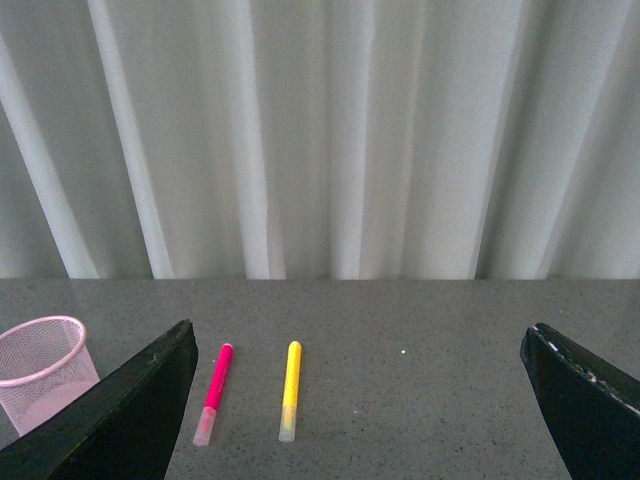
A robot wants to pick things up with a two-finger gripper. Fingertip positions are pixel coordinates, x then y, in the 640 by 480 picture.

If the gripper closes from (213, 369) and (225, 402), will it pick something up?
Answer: No

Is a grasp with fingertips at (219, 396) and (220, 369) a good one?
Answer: No

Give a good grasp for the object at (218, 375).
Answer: [[205, 382], [234, 382]]

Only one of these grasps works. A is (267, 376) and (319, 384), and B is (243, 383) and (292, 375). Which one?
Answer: A

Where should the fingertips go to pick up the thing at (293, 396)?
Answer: [[277, 378], [307, 378]]

